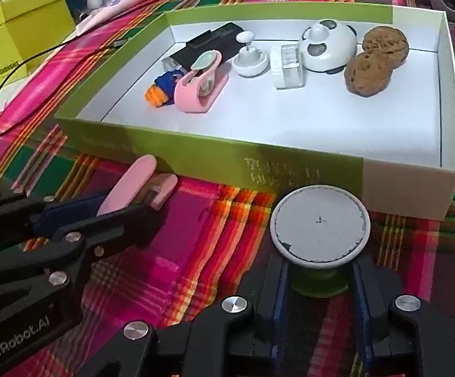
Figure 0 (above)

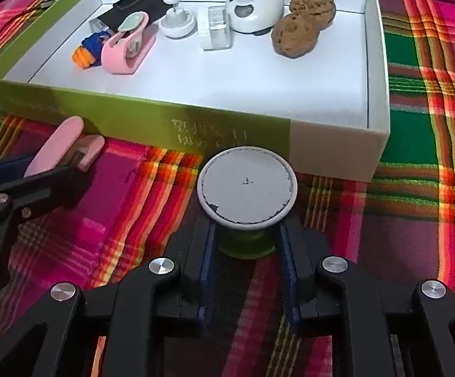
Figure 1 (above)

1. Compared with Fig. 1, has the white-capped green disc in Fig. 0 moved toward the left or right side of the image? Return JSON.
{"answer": "right"}
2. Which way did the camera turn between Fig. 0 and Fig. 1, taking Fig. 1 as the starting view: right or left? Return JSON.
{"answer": "left"}
